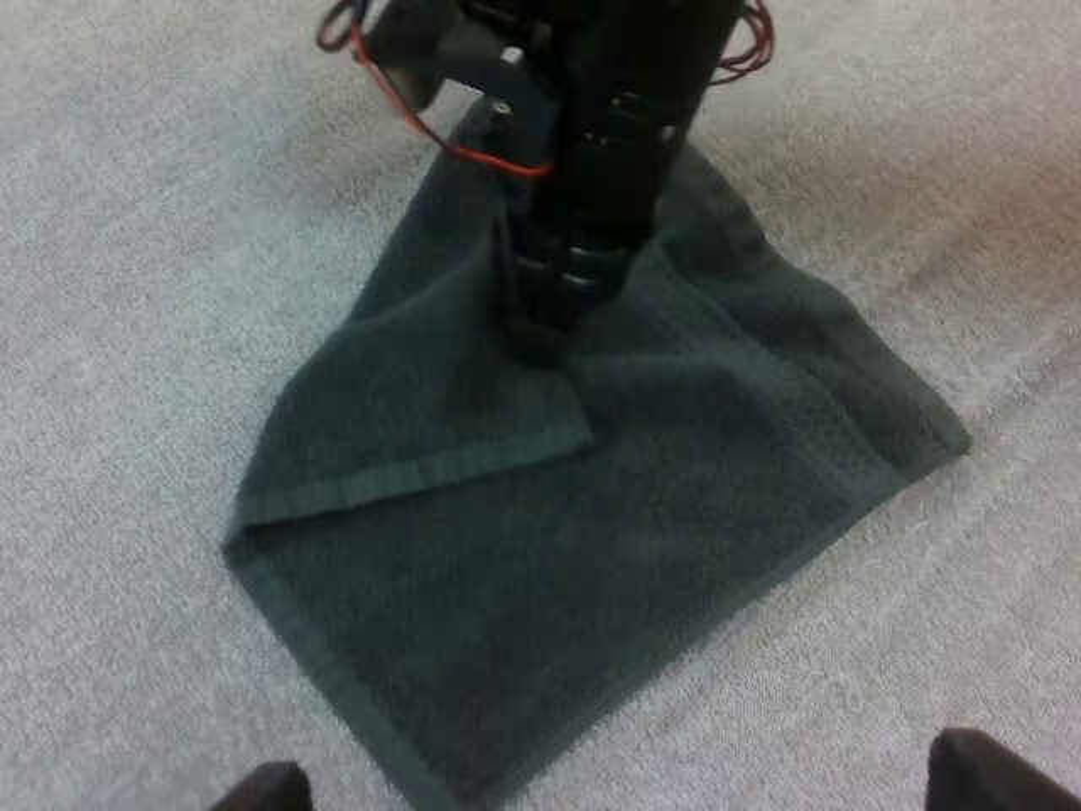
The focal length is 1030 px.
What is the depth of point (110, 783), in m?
0.380
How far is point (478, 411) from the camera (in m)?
0.408
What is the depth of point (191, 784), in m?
0.383
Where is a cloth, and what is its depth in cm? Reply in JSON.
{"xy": [482, 541], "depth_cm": 39.2}
